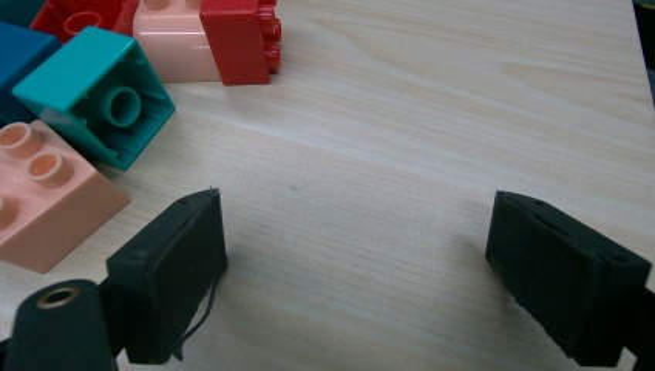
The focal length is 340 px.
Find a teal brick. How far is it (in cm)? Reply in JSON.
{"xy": [101, 96], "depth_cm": 10.3}
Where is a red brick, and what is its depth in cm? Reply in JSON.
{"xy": [247, 39], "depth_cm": 11.9}
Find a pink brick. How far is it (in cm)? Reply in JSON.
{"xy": [39, 194], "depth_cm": 9.2}
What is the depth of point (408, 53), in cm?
14.7
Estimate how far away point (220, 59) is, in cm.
12.6
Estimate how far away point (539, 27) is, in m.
0.16
